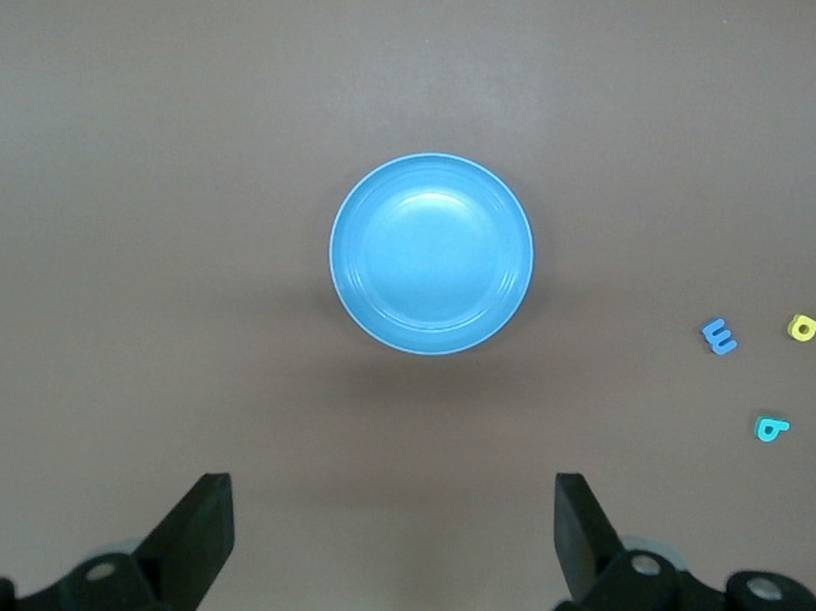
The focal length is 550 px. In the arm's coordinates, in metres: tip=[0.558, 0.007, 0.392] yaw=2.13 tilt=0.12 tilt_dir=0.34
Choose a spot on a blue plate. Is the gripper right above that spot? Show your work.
Blue plate: pixel (432, 253)
Going straight down, the gripper lands at: (429, 260)
Gap right in the image ≈ 0.004 m
Gap up in the image ≈ 0.007 m
Image right, in the arm's axes = (cos(yaw), sin(yaw)) = (cos(2.13), sin(2.13)) = (-0.531, 0.848)
Image up, in the arm's axes = (-sin(yaw), cos(yaw)) = (-0.848, -0.531)
Move = gap right · image right + gap up · image up = 0.004 · (-0.531, 0.848) + 0.007 · (-0.848, -0.531) = (-0.008, 0.000) m
New position = tip + move = (0.558, 0.007) + (-0.008, 0.000) = (0.550, 0.007) m
Length of the move = √((-0.008)² + 0.000²) = 0.008 m
Lined up (within 0.02 m)? 0.008 < 0.02, so yes
